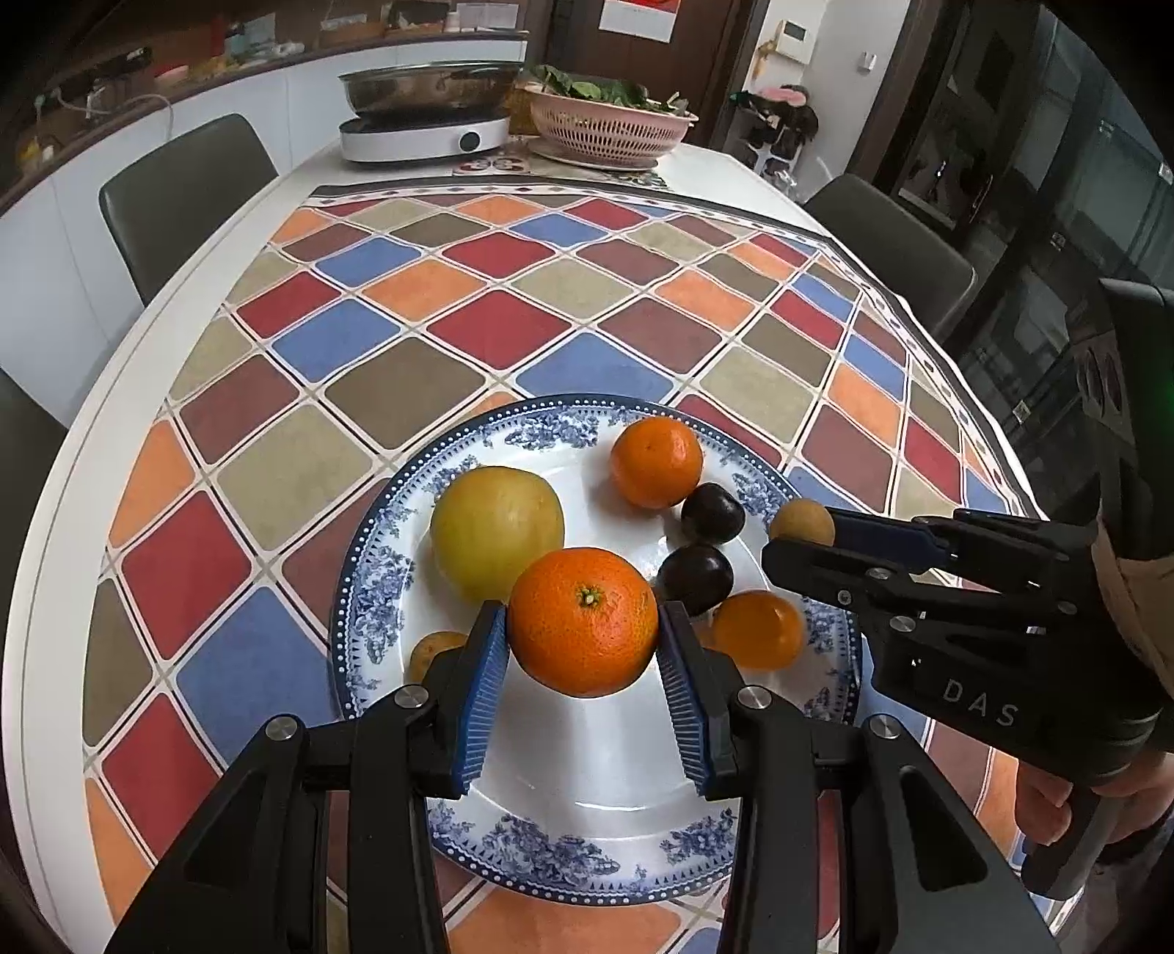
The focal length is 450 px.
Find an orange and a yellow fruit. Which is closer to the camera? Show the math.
Orange: pixel (580, 624), depth ~ 9.7 cm
Yellow fruit: pixel (495, 518), depth ~ 13.9 cm
Compare the depths: 9.7 < 13.9
Answer: orange
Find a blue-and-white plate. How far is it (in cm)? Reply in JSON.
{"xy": [580, 809], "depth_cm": 12.7}
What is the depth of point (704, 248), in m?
0.381
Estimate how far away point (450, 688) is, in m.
0.079
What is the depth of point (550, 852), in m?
0.113
